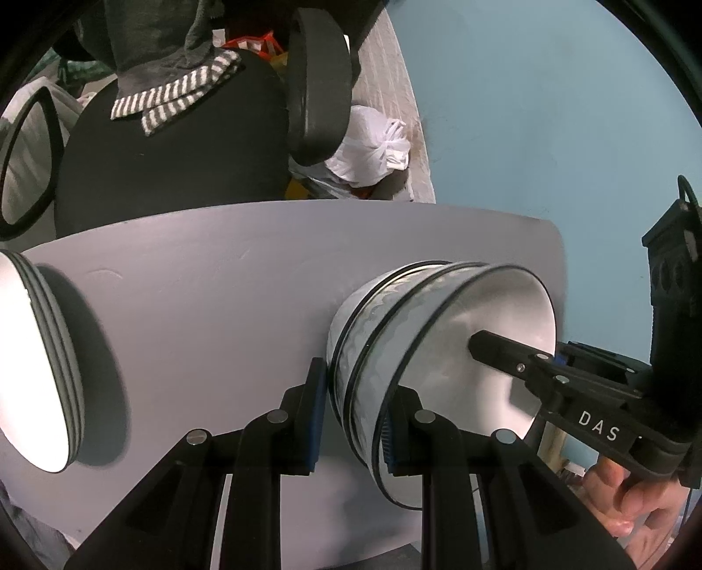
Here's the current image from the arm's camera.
What's the z-distance of pixel column 276, row 379 from the camera? (Unit: meters) Return JSON.
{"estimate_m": 0.17}
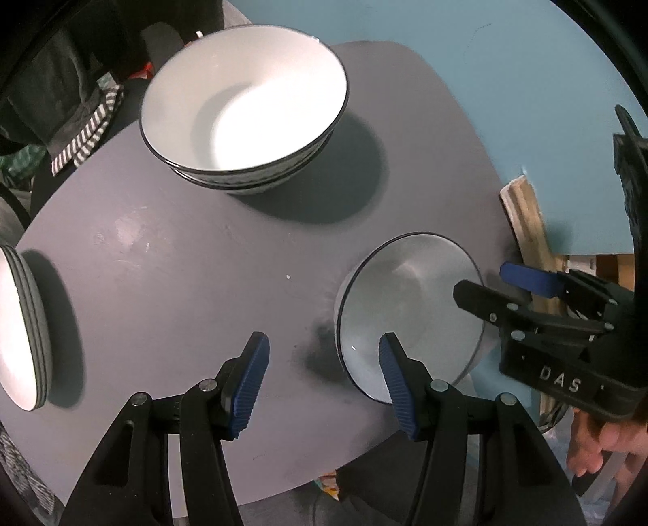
What's the z-distance of pixel column 480, row 164 from the camera? (Unit: meters) Return JSON.
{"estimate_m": 0.22}
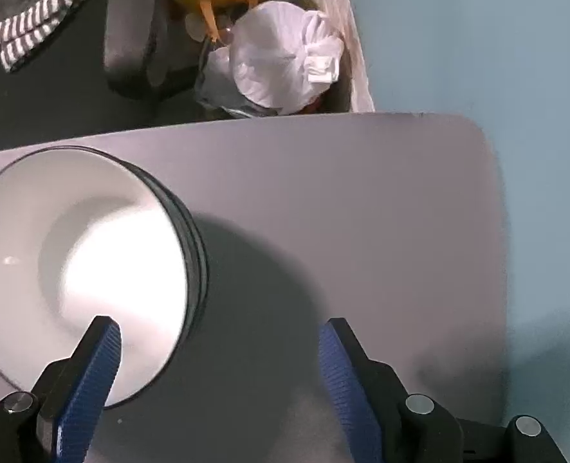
What's the z-distance of pixel column 359, row 93 from the camera? (Unit: meters) Return JSON.
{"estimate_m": 0.56}
